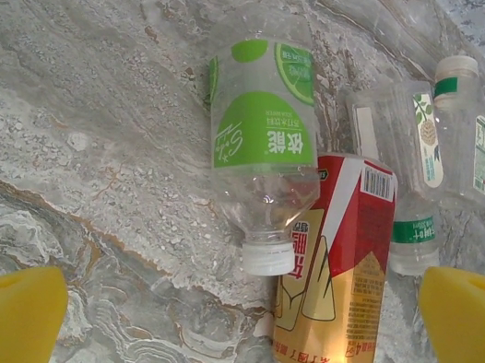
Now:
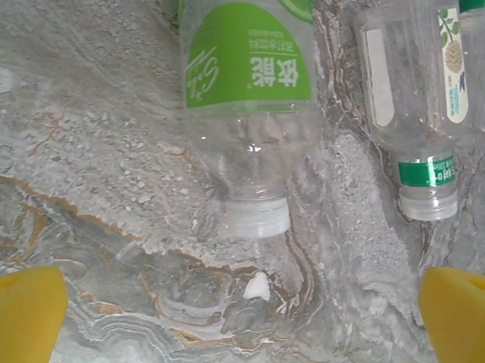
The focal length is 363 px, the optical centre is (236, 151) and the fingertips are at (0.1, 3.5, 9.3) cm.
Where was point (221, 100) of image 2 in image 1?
[243, 162]
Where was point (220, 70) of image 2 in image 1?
[244, 140]
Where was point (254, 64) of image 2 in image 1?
[269, 136]
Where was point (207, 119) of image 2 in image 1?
[228, 177]
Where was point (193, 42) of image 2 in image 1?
[222, 118]
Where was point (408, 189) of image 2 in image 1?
[396, 245]
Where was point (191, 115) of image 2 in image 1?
[216, 173]
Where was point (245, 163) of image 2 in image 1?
[260, 212]
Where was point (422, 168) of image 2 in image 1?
[406, 226]
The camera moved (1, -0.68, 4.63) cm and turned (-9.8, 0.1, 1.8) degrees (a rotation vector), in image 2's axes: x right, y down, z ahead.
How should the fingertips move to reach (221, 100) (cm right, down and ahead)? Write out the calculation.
Same point in image 1: (243, 162)
Lens distortion: small
Corrected for the turn = (243, 162) rotated by (9.8, -0.1, -1.8) degrees = (242, 99)
Shift in x = 242 - 221 = 21 px
Pixels from centre = 242 - 236 = 6 px
Depth = (focal length * move right - pixels from centre * move ahead) / shift = (363 * 1 - 6 * 4.63) / 21 = (363 - 27.78) / 21 = 335.22 / 21 = 16.0 cm
Right of the camera = (x - centre x) * depth / focal length = (221 - 236) * 16.0 / 363 = -0.7 cm
Down from the camera = (y - centre y) * depth / focal length = (100 - 151) * 16.0 / 363 = -2.2 cm
From the fingertips = (right, down, depth) - fingertips = (-0.7, -2.2, 16.0) - (0.1, 3.5, 9.3) = (-0.8, -5.7, 6.7) cm
Between the fingers? no
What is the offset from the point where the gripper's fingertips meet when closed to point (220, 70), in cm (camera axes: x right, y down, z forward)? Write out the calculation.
Same point in image 1: (244, 140)
Lens distortion: small
Corrected for the turn = (244, 140) rotated by (9.8, -0.1, -1.8) degrees = (242, 77)
Shift in x = 242 - 220 = 22 px
Pixels from centre = 242 - 236 = 6 px
Depth = (focal length * move right - pixels from centre * move ahead) / shift = (363 * 1 - 6 * 4.63) / 22 = (363 - 27.78) / 22 = 335.22 / 22 = 15.2 cm
Right of the camera = (x - centre x) * depth / focal length = (220 - 236) * 15.2 / 363 = -0.7 cm
Down from the camera = (y - centre y) * depth / focal length = (70 - 151) * 15.2 / 363 = -3.4 cm
From the fingertips = (right, down, depth) - fingertips = (-0.7, -3.4, 15.2) - (0.1, 3.5, 9.3) = (-0.8, -6.9, 5.9) cm
Between the fingers? no
